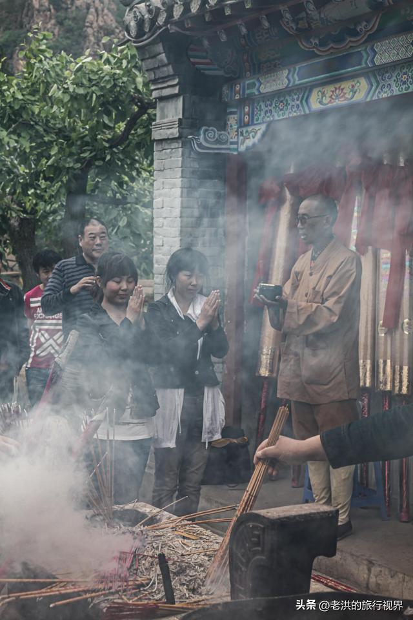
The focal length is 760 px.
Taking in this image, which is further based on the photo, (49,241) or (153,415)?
(49,241)

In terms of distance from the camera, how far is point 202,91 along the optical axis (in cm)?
671

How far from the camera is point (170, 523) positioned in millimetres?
3775

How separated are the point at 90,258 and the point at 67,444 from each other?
2.23 meters

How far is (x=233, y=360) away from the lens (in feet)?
22.3

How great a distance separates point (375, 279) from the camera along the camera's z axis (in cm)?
569

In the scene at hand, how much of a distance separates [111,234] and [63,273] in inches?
344

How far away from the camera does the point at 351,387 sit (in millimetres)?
5164

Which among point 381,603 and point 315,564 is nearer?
point 381,603

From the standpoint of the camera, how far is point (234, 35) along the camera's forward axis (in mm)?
6230

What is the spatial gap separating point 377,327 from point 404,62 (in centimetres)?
190

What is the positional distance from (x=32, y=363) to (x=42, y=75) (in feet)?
13.8

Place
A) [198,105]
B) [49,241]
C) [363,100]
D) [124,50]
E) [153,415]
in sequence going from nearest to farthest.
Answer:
[153,415], [363,100], [198,105], [124,50], [49,241]

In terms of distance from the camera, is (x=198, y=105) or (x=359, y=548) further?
(x=198, y=105)

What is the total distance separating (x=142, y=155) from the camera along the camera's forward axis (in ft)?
32.2

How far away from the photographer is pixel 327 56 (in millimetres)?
5824

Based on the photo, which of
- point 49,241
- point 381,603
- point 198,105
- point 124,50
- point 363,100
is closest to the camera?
point 381,603

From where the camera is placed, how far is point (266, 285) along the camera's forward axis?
5074 millimetres

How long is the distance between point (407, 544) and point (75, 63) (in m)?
6.45

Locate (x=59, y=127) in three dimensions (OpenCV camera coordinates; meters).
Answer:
(-1.78, -2.21, 9.21)

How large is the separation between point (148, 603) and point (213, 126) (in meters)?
4.72

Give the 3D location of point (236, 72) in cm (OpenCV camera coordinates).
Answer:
(26, -207, 662)

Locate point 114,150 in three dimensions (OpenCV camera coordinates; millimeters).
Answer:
(-1129, -1952, 9328)
